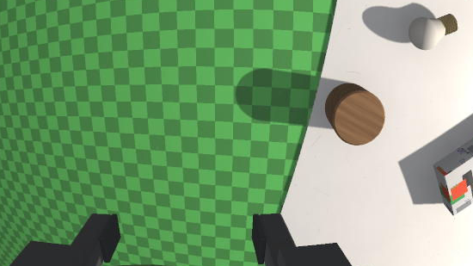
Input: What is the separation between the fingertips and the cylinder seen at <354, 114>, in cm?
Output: 16.0 cm.
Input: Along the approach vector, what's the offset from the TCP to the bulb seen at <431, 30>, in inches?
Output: 3.3 in.
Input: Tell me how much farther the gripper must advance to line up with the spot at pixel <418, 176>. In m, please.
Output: 0.120 m.
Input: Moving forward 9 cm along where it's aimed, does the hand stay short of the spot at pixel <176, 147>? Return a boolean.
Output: True
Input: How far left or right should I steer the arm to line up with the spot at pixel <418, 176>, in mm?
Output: 228 mm to the right.
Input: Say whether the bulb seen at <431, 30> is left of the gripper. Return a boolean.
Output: False
